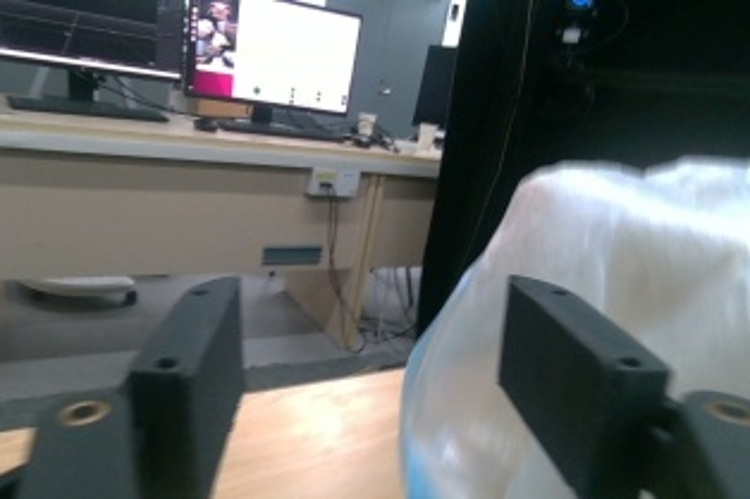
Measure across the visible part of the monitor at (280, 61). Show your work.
Real size ≈ 58.3 cm
Opposite edges: (188, 58), (355, 65)
Apparent size = sqrt((355 - 188)^2 + (65 - 58)^2) = 167 px
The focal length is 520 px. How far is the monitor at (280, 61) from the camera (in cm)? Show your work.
Distance from the camera = focal length * real size / apparent size = 520 * 58.3 / 167 = 181.5 cm
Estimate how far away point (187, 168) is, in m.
1.422
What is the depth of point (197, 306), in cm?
9.4
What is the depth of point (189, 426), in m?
0.074
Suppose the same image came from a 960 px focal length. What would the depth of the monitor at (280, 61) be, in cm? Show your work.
Distance from the camera = focal length * real size / apparent size = 960 * 58.3 / 167 = 335.1 cm
